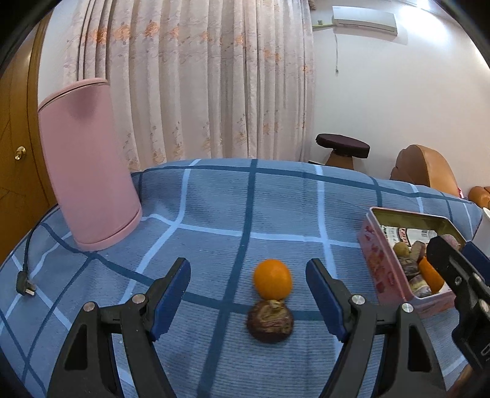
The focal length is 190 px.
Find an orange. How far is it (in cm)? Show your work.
Position in the image: (272, 282)
Opposite edges: (252, 279), (292, 279)
Span in the image = 292 - 252 = 40 px
Real span ≈ 3.5 cm
Distance = focal length · real span / span in the image = 190 · 3.5 / 40 = 16.6 cm
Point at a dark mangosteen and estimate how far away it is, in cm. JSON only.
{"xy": [270, 321], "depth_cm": 12.5}
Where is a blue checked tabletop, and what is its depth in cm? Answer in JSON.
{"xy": [214, 208], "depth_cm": 26.8}
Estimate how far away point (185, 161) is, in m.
0.324
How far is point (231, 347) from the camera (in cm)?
12.3
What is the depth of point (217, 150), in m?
1.211
